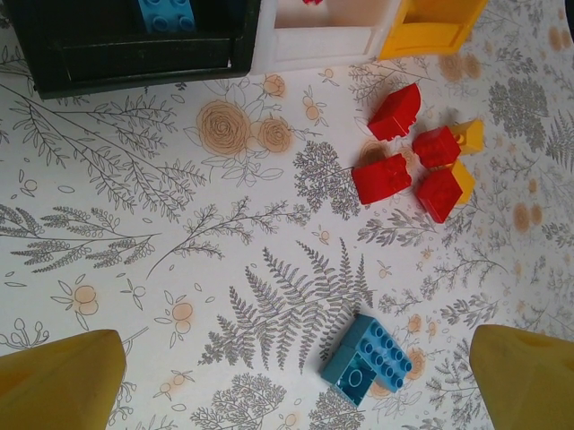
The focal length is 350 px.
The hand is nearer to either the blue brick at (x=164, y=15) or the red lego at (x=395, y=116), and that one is the blue brick.
